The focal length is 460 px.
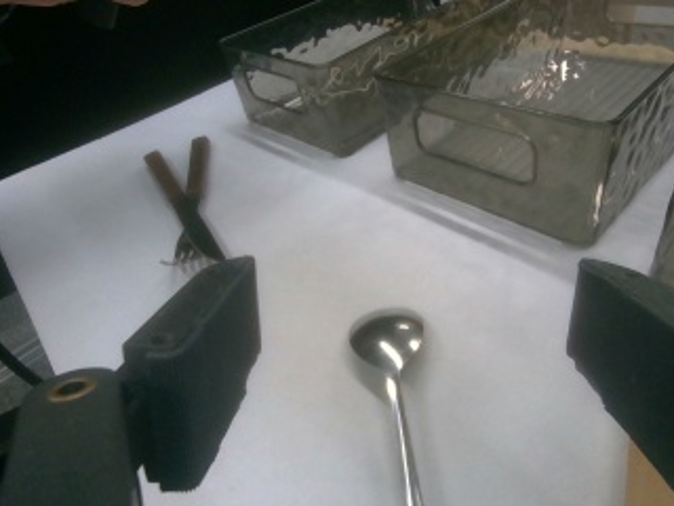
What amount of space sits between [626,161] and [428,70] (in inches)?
6.04

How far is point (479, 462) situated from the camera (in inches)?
6.90

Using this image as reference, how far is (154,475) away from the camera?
0.233ft

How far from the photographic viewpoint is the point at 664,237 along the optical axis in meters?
0.197

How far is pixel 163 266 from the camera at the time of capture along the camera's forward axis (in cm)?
31.8

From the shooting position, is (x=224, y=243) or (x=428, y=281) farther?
(x=224, y=243)

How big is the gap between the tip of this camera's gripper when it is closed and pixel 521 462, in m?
0.110

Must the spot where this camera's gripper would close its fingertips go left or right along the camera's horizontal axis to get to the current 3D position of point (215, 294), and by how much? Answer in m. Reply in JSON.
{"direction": "left", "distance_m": 0.039}

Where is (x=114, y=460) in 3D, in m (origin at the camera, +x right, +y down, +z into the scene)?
(-0.024, 0.023, 0.052)

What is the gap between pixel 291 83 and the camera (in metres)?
0.364

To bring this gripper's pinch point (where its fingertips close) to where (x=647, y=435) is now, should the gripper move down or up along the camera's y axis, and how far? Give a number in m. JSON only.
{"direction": "down", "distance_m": 0.025}

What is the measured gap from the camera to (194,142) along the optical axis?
440 mm

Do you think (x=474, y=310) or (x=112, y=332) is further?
(x=112, y=332)

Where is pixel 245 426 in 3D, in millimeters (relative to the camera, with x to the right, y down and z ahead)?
(-41, 79, 212)

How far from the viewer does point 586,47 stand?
1.361 feet

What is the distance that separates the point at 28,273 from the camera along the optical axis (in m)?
0.348

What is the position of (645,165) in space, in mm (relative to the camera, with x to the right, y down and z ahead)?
(177, -50, 249)

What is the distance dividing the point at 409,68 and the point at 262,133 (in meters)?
0.177

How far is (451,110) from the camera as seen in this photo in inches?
10.04

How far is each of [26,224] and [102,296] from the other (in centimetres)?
15.3

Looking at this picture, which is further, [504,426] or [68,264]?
[68,264]

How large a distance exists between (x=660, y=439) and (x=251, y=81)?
16.14 inches

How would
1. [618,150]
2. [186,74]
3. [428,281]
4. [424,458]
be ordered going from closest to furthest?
[424,458]
[618,150]
[428,281]
[186,74]

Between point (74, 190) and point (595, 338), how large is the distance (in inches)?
17.87

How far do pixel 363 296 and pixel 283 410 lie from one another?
0.248ft

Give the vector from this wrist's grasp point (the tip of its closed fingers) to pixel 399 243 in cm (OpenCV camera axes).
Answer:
(2.1, -1.3, 17.1)

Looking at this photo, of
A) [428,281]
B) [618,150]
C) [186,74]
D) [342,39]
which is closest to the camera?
[618,150]
